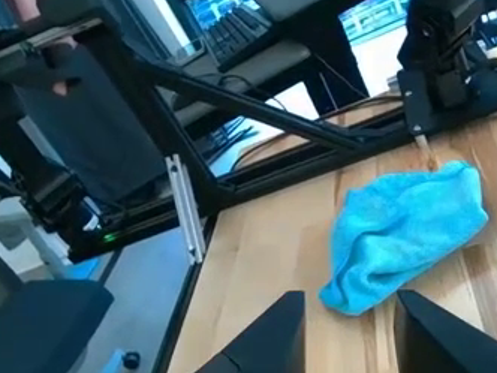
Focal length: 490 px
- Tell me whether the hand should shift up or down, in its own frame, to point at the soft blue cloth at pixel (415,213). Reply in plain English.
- The gripper should go down.
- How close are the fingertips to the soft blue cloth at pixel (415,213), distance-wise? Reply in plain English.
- Estimated at 38 centimeters.
